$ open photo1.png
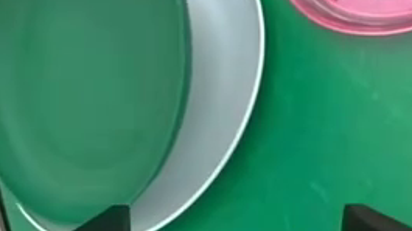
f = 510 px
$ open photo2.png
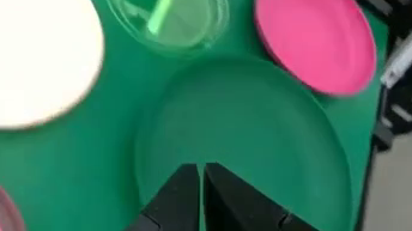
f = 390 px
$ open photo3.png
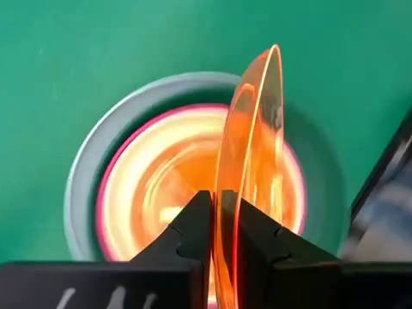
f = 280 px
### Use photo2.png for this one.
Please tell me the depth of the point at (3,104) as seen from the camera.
0.323 meters.

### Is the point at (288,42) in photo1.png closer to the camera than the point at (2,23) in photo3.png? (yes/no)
No.

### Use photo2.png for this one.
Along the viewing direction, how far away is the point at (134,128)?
0.384 meters.

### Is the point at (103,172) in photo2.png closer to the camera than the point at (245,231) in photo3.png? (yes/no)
No.

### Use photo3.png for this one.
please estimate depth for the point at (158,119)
0.247 meters.

